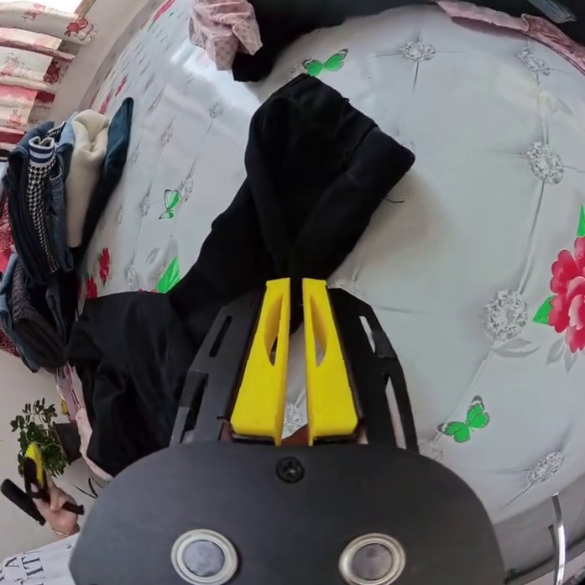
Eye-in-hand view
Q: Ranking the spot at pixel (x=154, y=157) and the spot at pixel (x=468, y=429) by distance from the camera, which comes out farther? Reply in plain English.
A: Ranking the spot at pixel (x=154, y=157) and the spot at pixel (x=468, y=429) by depth, the farther comes out as the spot at pixel (x=154, y=157).
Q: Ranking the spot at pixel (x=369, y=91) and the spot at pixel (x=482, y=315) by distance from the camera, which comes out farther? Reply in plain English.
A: Ranking the spot at pixel (x=369, y=91) and the spot at pixel (x=482, y=315) by depth, the farther comes out as the spot at pixel (x=369, y=91).
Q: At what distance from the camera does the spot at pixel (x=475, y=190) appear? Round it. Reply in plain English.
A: From the lens, the spot at pixel (x=475, y=190) is about 7 inches away.
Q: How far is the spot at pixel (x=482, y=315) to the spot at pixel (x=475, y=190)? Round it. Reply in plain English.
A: Measured point to point, the spot at pixel (x=482, y=315) and the spot at pixel (x=475, y=190) are 5 inches apart.
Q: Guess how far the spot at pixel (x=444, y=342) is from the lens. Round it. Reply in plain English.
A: The estimated depth of the spot at pixel (x=444, y=342) from the camera is 8 inches.
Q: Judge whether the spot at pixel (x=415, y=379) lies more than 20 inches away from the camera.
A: No
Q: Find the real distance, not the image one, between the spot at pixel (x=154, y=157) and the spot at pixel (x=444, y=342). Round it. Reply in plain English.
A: The real-world distance between the spot at pixel (x=154, y=157) and the spot at pixel (x=444, y=342) is approximately 25 inches.
